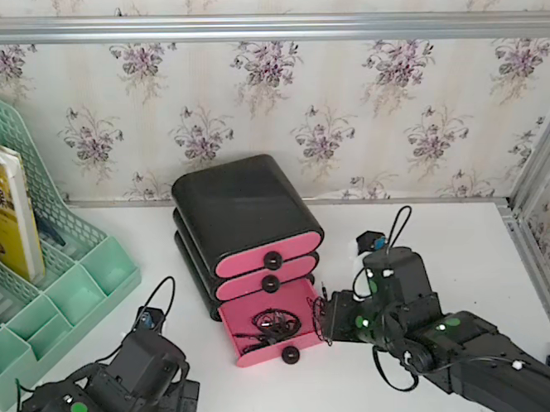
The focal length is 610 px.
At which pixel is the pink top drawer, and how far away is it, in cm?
(238, 265), 93.0 cm
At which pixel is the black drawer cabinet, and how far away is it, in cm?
(223, 208), 99.7 cm
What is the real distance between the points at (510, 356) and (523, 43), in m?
0.68
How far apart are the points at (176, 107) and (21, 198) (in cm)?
33.8
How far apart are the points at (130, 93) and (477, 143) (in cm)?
67.7
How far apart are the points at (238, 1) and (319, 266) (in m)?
0.45
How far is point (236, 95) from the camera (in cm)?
109.4
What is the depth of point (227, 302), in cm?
101.3
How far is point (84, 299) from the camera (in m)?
1.06
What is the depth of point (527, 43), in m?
1.02
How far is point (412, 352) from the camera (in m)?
0.63
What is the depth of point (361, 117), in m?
1.13
